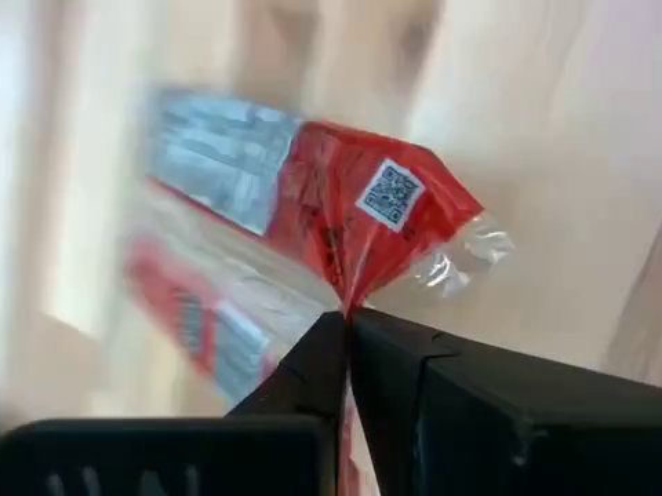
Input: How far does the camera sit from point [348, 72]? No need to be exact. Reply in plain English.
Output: Maybe 174 mm.
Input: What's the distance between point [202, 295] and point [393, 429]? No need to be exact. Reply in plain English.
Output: Best guess: 150 mm.
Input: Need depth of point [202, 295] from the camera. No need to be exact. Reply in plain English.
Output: I'd say 203 mm.
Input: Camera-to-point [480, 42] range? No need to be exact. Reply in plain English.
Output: Depth: 158 mm.
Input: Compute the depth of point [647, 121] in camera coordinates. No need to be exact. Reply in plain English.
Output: Estimated at 146 mm.
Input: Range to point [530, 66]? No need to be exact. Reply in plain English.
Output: 154 mm, roughly.
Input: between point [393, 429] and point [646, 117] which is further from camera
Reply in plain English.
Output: Point [646, 117] is deeper.
